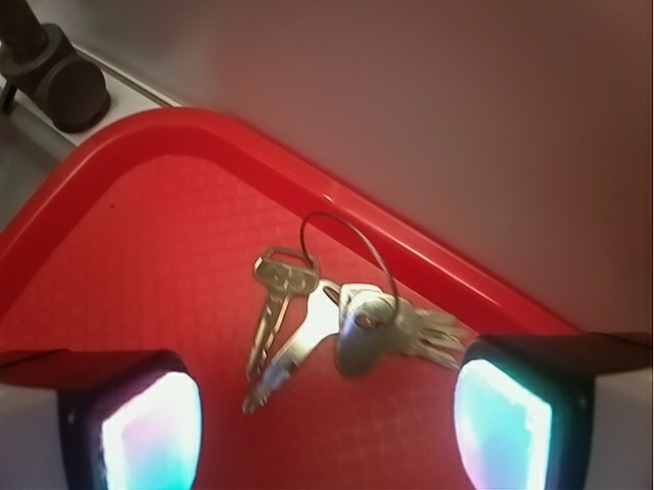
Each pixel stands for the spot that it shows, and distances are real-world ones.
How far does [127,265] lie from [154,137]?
6.3cm

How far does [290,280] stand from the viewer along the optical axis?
0.473 ft

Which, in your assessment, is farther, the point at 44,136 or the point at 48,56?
the point at 44,136

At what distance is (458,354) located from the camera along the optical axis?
13.7 centimetres

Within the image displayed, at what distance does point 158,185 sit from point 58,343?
0.08 metres

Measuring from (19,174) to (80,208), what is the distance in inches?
5.07

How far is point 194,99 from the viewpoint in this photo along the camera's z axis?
0.605ft

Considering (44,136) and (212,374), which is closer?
(212,374)

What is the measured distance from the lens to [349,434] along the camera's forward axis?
0.13 metres

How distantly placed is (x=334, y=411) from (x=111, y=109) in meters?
0.20

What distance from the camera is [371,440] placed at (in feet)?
0.42

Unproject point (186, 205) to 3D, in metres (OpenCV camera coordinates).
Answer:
(-0.059, -0.021, 0.159)

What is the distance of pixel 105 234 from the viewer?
0.15m

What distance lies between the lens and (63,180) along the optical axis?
0.15 m

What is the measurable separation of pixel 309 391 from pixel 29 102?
0.23 metres

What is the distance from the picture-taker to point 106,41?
0.631 feet

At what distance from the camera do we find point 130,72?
0.20 meters

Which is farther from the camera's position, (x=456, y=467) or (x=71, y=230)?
(x=71, y=230)

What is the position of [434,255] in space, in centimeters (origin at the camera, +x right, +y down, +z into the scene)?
(5.1, 0.2, 13.8)

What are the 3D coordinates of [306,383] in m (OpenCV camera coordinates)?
(-0.002, 0.053, 0.134)
